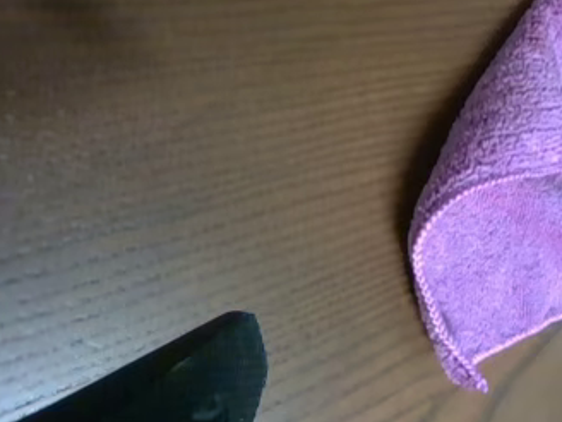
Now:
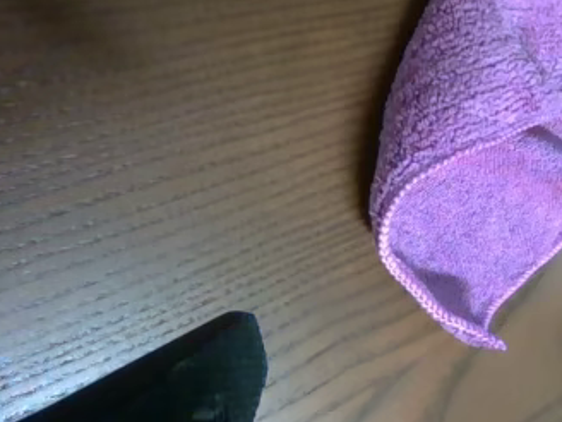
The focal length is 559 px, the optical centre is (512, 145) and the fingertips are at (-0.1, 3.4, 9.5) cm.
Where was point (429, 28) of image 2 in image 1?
[501, 67]
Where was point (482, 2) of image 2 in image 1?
[547, 56]
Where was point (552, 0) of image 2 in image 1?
out of view
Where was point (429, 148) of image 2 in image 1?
[489, 165]
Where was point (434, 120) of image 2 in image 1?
[497, 143]
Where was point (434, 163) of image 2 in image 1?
[490, 179]
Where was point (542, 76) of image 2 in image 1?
out of view
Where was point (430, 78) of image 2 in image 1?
[498, 107]
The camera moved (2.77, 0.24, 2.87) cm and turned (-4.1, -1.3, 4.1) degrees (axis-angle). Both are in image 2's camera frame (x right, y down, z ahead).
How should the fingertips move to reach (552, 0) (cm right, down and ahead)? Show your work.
In image 1: out of view, so can't triangulate
Estimated depth ≈ 22.7 cm
Right of the camera = (x − centre x) × depth / focal length = (552 − 512) × 22.7 / 559 = 1.6 cm
Down from the camera = (y − centre y) × depth / focal length = (0 − 145) × 22.7 / 559 = -5.9 cm
Offset = (right, down, depth) − fingertips = (1.6, -5.9, 22.7) − (-0.1, 3.4, 9.5) = (1.7, -9.3, 13.2) cm
Between the fingers? no
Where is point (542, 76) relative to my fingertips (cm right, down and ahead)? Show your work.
In image 1: out of view, so can't triangulate
Estimated depth ≈ 22.2 cm
Right of the camera = (x − centre x) × depth / focal length = (542 − 512) × 22.2 / 559 = 1.2 cm
Down from the camera = (y − centre y) × depth / focal length = (76 − 145) × 22.2 / 559 = -2.7 cm
Offset = (right, down, depth) − fingertips = (1.2, -2.7, 22.2) − (-0.1, 3.4, 9.5) = (1.3, -6.1, 12.7) cm
Between the fingers? no
